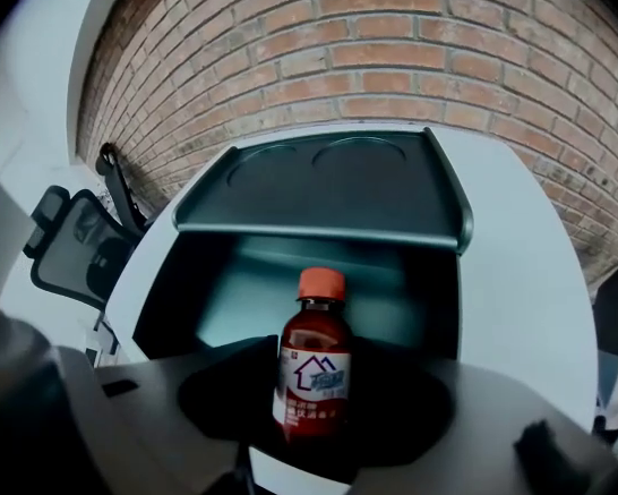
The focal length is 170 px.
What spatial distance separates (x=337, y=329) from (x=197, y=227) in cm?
14.5

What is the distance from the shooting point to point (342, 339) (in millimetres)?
85

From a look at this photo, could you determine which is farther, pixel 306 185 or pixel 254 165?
pixel 254 165

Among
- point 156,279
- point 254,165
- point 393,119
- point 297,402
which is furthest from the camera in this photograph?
point 393,119

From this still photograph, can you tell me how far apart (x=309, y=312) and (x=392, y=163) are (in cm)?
13.0

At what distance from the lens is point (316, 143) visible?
0.558 ft

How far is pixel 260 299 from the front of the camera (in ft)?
0.588

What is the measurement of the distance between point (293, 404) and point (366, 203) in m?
0.130

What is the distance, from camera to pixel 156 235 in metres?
0.305

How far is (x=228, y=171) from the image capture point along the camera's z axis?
0.186 meters

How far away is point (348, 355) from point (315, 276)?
4.9 cm

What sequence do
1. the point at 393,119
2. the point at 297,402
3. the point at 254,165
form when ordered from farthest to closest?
1. the point at 393,119
2. the point at 254,165
3. the point at 297,402

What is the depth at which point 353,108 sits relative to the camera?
335 millimetres

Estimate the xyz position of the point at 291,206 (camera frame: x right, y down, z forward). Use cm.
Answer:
(-1.3, -3.0, 12.3)

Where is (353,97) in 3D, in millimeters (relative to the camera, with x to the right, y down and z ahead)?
(99, -344, 315)

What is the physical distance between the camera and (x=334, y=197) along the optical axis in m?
0.118

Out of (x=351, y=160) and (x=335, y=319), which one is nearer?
(x=335, y=319)

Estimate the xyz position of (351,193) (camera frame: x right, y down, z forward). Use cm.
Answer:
(3.0, -3.9, 11.6)

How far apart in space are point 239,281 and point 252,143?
44.8 cm

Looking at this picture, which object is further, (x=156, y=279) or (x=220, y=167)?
(x=220, y=167)

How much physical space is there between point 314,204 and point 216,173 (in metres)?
0.144

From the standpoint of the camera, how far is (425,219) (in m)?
0.089

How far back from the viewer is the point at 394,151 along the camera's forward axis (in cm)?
13.4
